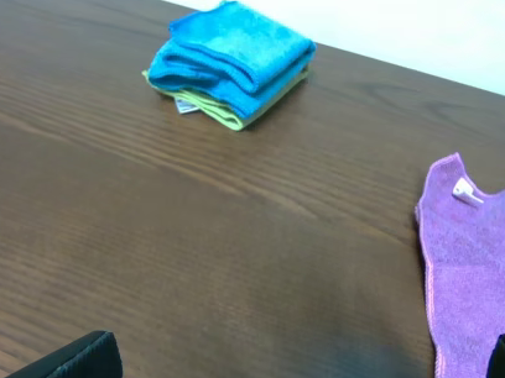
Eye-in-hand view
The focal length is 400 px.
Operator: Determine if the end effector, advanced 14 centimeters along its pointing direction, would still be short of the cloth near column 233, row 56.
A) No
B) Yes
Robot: B
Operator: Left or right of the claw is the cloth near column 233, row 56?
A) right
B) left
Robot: B
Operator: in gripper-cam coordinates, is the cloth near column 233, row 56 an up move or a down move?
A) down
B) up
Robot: B
